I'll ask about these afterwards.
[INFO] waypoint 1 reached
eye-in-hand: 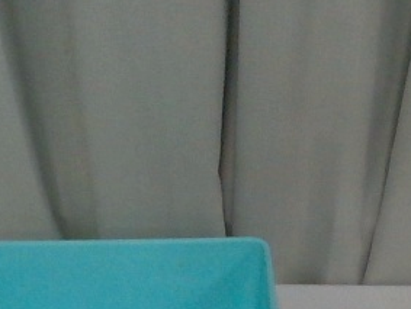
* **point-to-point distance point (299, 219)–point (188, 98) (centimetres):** 15
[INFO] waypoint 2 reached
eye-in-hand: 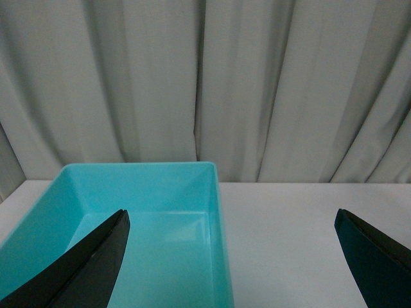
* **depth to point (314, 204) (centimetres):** 48
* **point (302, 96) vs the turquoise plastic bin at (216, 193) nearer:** turquoise plastic bin at (216, 193)
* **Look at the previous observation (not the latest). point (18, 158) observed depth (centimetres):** 46
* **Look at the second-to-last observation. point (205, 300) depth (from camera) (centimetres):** 42
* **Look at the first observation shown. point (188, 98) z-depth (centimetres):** 43
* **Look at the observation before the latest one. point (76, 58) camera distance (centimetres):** 42
